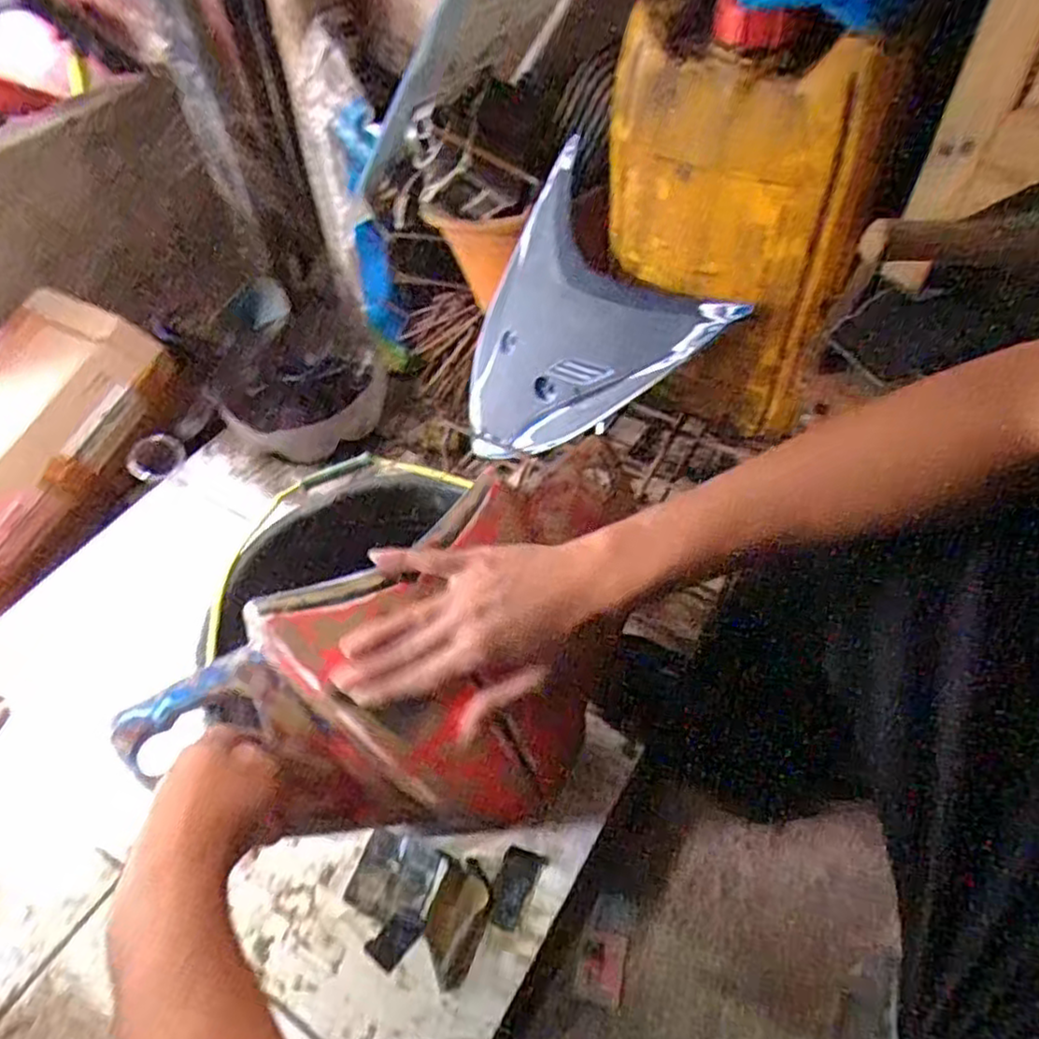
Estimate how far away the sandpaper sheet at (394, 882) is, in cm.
73.4
